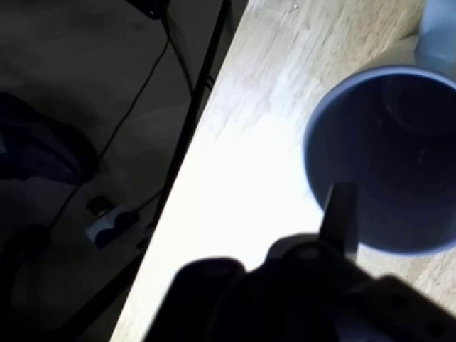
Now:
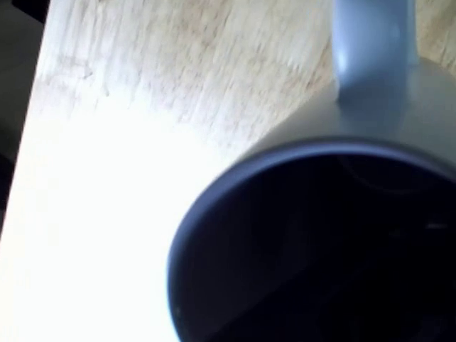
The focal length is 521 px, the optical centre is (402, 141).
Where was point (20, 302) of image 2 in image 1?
[188, 224]
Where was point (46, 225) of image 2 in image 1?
[227, 150]
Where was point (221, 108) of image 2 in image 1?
hidden
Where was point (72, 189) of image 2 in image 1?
[258, 117]
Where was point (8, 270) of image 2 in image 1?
[183, 193]
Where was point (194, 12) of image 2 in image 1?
out of view
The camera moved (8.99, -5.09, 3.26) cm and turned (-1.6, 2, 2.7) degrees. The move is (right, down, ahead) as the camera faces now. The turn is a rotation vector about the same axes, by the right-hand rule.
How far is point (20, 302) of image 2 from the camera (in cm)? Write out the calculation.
Match in image 1: (188, 224)
Lens distortion: small
With the camera's turn undone = (188, 224) rotated by (1.6, -2, -2.7) degrees = (171, 221)
Disparity in x = 171 − 20 = 151 px
Pixels from centre = 171 − 402 = -231 px
Depth = (focal length × move right − pixels from centre × move ahead) / disparity = (521 × 8.99 − (-231) × 3.26) / 151 = (4683.79 − (-753.06)) / 151 = 5436.85 / 151 = 36.0 cm
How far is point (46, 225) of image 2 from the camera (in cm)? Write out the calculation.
Match in image 1: (227, 150)
Lens distortion: small
With the camera's turn undone = (227, 150) rotated by (1.6, -2, -2.7) degrees = (207, 144)
Disparity in x = 207 − 46 = 161 px
Pixels from centre = 207 − 402 = -195 px
Depth = (focal length × move right − pixels from centre × move ahead) / disparity = (521 × 8.99 − (-195) × 3.26) / 161 = (4683.79 − (-635.7)) / 161 = 5319.49 / 161 = 33.0 cm
